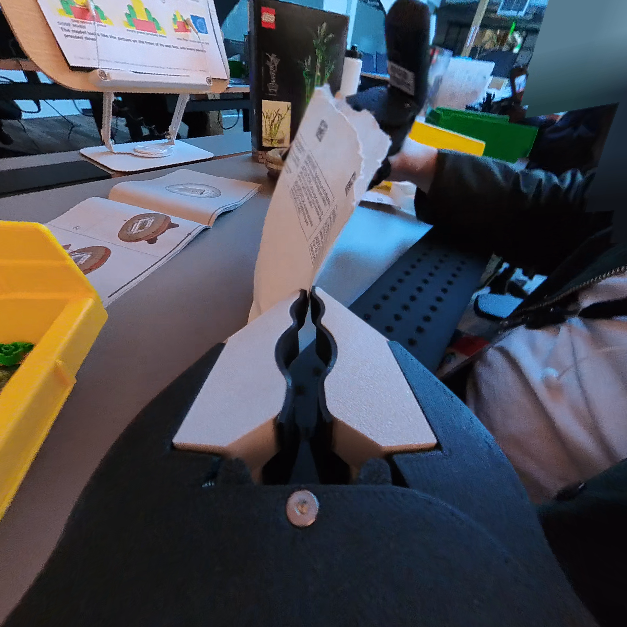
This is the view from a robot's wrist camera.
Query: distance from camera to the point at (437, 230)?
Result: 439 millimetres
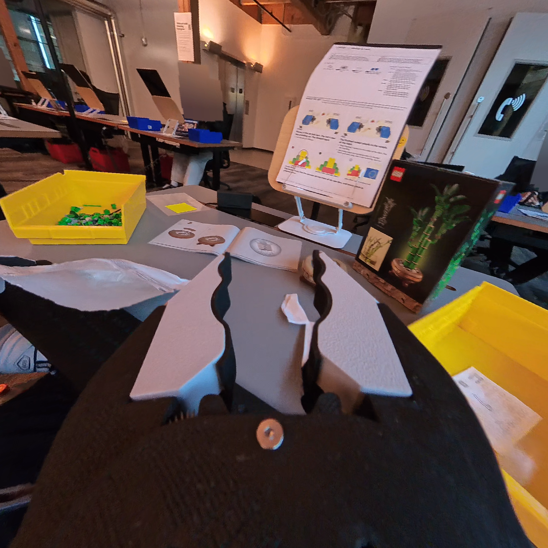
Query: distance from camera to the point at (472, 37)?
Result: 2918 millimetres
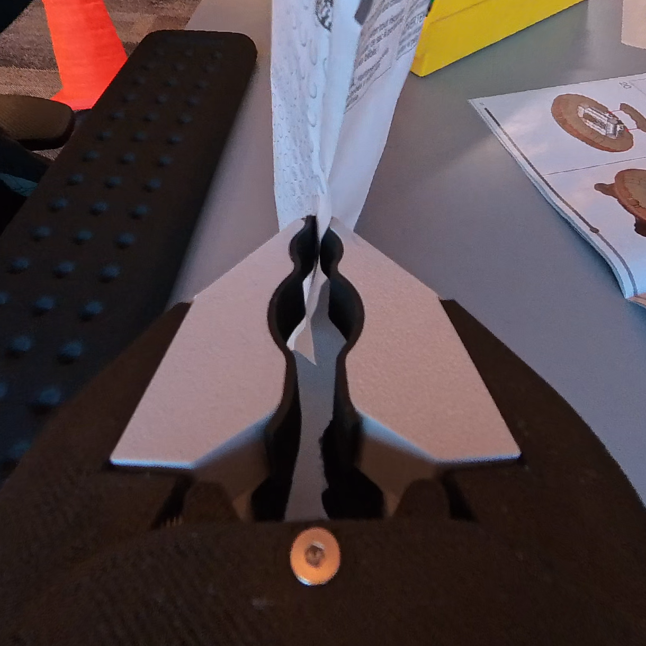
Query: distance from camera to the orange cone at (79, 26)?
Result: 1141 millimetres
